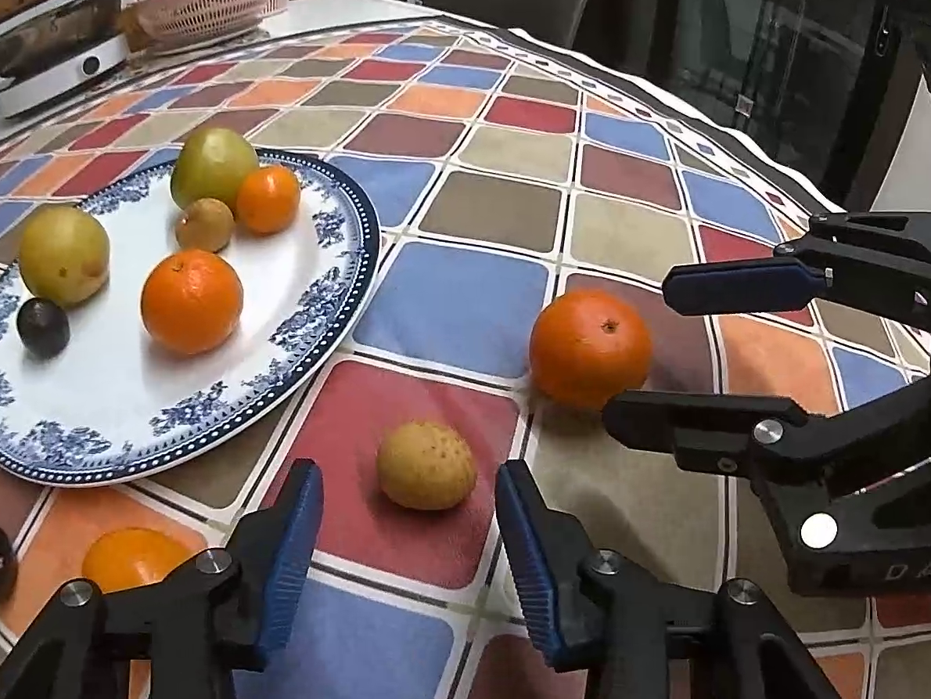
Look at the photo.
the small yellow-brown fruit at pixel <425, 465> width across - 2.8 cm
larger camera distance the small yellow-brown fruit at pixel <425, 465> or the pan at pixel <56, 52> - the pan
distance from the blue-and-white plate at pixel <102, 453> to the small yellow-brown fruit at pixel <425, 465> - 10.6 cm
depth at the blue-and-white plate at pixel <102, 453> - 13.3 cm
